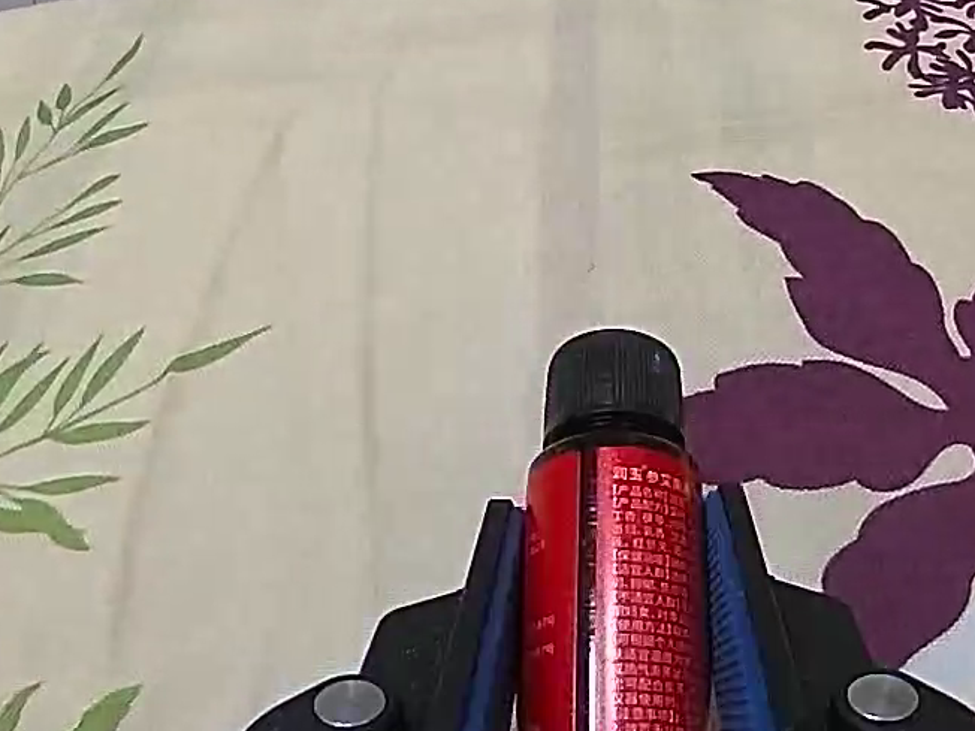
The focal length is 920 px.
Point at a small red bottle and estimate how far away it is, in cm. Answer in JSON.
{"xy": [612, 682], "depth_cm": 9.4}
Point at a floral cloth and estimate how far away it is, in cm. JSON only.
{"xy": [21, 384], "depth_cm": 16.2}
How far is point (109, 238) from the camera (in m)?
0.192
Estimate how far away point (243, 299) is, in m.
0.178
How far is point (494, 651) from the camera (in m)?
0.088
